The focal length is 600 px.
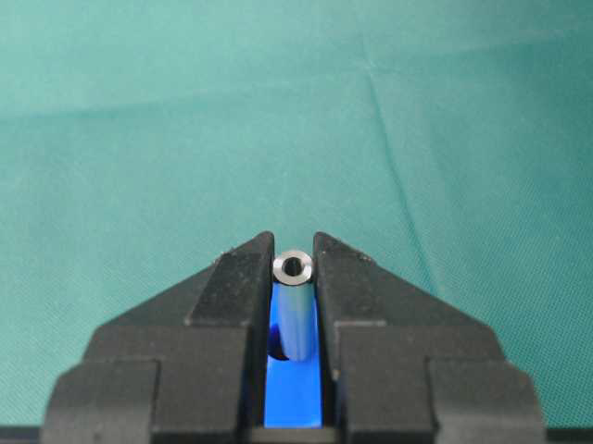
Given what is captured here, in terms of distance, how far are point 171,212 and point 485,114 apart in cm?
16.6

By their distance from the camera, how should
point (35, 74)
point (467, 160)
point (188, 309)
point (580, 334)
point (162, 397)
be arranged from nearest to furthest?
point (162, 397) < point (188, 309) < point (580, 334) < point (467, 160) < point (35, 74)

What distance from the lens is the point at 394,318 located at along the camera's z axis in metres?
0.099

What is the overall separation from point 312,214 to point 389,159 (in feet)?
0.162

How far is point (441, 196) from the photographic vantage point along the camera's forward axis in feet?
0.937

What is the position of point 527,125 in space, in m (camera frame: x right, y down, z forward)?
(0.120, -0.054, 0.306)

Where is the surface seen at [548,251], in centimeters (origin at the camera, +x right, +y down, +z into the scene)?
(11.5, 0.9, 27.1)

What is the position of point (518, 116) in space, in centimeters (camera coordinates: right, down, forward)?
(11.6, -5.9, 30.9)

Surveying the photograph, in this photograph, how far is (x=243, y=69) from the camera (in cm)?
32.7

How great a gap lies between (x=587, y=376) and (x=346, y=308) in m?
0.182

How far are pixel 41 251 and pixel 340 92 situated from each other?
16.8cm

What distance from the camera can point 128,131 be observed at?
307 mm

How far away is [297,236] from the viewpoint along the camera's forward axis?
27.6 centimetres

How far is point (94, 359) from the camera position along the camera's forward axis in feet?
0.272

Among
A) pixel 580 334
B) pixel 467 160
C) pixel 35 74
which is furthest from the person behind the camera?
pixel 35 74

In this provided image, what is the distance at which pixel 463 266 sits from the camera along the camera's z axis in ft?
0.878

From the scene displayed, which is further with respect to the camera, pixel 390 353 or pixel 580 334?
pixel 580 334

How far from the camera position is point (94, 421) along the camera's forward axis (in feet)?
0.257

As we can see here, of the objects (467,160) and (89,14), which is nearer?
(467,160)

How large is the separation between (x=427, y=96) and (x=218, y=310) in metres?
0.245

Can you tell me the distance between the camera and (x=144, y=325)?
3.69 inches

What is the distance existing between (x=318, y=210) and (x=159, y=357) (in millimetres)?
202
